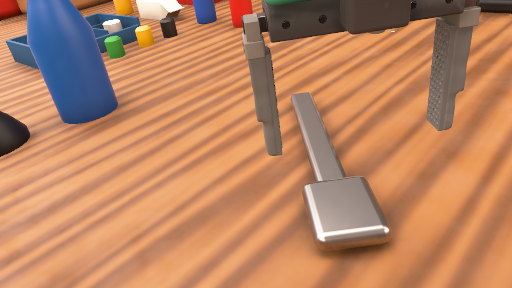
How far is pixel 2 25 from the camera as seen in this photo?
160.4 cm

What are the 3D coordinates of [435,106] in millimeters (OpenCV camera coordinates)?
(126, -26, 276)

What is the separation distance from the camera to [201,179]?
0.474m

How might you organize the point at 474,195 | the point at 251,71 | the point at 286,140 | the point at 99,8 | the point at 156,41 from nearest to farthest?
the point at 251,71, the point at 474,195, the point at 286,140, the point at 156,41, the point at 99,8

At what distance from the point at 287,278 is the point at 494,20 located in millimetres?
785

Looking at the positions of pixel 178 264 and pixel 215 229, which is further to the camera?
pixel 215 229

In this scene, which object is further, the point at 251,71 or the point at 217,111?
the point at 217,111

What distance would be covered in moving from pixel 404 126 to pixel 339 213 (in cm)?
21.2

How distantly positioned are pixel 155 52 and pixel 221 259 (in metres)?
0.725

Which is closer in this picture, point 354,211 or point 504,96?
point 354,211

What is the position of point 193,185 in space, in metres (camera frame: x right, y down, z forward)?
(-0.074, 0.049, 0.466)

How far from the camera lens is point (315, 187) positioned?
0.400 m

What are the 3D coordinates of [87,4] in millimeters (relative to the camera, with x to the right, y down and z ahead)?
(-713, -590, 1654)

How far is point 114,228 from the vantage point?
0.418 meters

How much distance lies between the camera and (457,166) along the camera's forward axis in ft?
1.409

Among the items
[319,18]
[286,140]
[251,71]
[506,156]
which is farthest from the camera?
[286,140]

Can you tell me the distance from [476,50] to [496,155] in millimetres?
345

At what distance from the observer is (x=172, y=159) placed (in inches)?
20.59

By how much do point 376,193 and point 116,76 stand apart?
0.646 m

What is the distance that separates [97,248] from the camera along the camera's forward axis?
0.395 metres

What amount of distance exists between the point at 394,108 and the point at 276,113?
1.157 feet

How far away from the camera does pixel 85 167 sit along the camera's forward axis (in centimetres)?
53.6

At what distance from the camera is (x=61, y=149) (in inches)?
23.28
